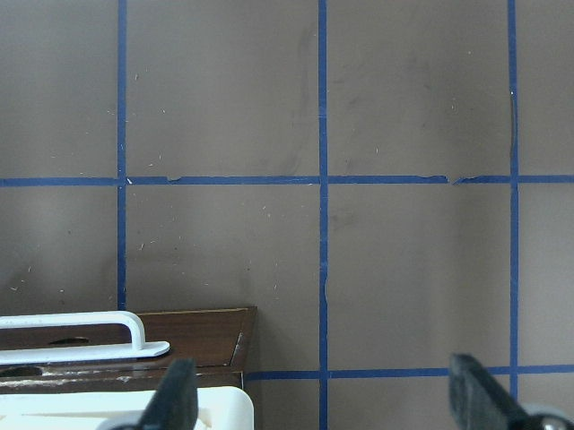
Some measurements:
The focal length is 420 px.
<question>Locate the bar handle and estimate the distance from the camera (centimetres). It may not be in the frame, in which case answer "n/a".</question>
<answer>(90, 318), 37.2 centimetres</answer>
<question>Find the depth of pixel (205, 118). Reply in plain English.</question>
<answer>It's about 50.0 centimetres away.</answer>
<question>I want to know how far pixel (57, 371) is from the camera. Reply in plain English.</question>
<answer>Approximately 34.2 centimetres.</answer>
